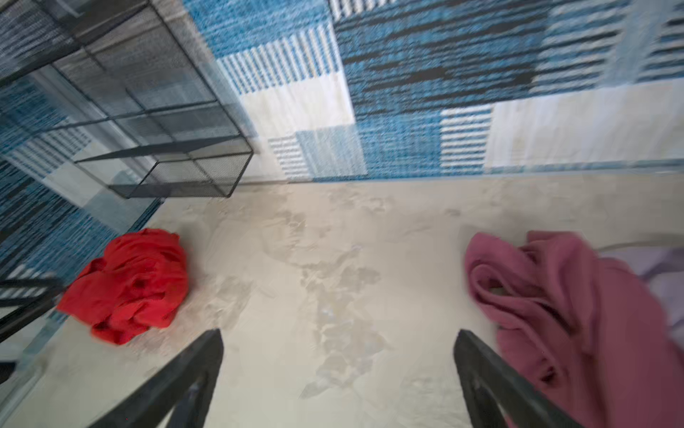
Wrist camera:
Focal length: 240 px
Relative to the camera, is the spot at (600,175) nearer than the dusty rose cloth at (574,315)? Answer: no
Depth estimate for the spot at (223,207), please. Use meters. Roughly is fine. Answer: 0.57 m
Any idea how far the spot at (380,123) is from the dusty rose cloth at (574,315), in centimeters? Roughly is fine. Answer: 34 cm
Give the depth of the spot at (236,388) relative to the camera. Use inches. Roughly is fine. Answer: 12 in
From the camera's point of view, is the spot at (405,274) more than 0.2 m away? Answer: yes
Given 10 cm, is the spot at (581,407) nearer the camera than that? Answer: no
